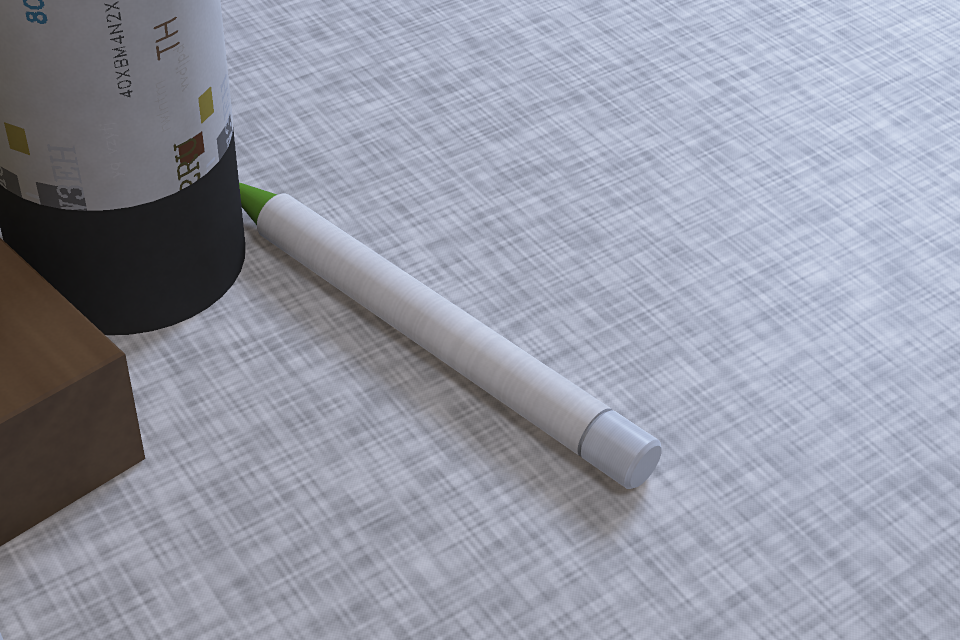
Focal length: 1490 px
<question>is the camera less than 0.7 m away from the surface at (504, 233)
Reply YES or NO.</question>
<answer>YES</answer>
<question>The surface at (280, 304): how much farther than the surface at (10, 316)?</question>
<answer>0.056 m more distance.</answer>
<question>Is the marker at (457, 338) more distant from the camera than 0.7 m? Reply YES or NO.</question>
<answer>NO</answer>
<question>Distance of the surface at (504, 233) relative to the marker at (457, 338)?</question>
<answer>Roughly 0.056 m in a straight line.</answer>
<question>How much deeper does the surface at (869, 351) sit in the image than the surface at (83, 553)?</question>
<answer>It's 0.052 m deeper.</answer>
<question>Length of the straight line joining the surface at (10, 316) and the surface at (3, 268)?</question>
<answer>Around 0.016 m, point to point.</answer>
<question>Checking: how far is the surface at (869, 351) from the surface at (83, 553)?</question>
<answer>Roughly 0.195 m in a straight line.</answer>
